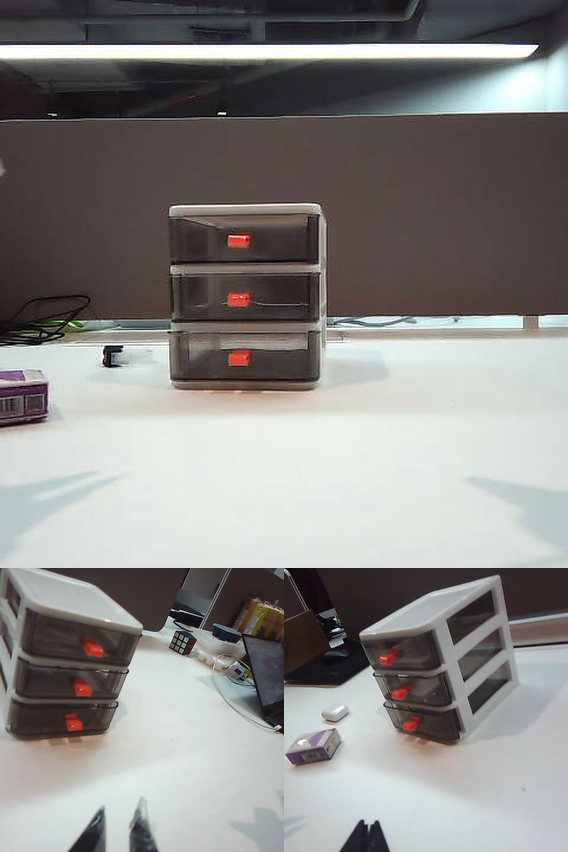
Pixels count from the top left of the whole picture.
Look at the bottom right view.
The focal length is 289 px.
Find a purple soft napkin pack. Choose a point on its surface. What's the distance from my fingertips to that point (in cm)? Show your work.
Where the fingertips would meet: at (370, 832), depth ≈ 9.6 cm
Purple soft napkin pack: at (314, 747), depth ≈ 45.9 cm
Forward = object depth − fingertip depth = 45.9 − 9.6 = 36.3 cm
Right of the fingertips ≈ -12.2 cm
Down from the fingertips ≈ 0.6 cm
Straight-line distance = √(forward² + right² + down²) = √(36.3² + (-12.2)² + 0.6²) = 38.3 cm
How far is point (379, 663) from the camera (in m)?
0.399
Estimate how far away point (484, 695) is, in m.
0.414
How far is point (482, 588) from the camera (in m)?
0.362
